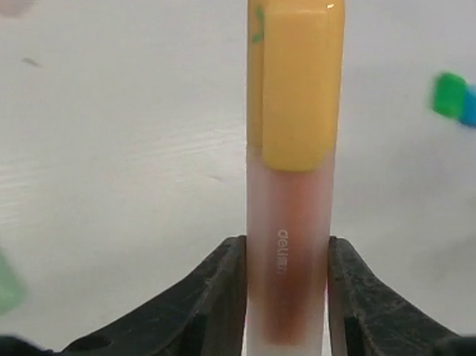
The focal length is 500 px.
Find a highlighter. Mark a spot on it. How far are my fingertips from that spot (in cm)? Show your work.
Where the fingertips would meet: at (287, 246), depth ≈ 14.9 cm
Highlighter: at (296, 17), depth ≈ 11.1 cm
Ahead = object depth - fingertip depth = 11.1 - 14.9 = -3.8 cm
Right of the fingertips ≈ 0.3 cm
Down from the fingertips ≈ -5.5 cm
Straight-line distance = sqrt(ahead^2 + right^2 + down^2) = sqrt((-3.8)^2 + 0.3^2 + (-5.5)^2) = 6.7 cm
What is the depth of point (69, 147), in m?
0.28
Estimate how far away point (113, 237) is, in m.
0.28
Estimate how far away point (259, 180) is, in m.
0.13
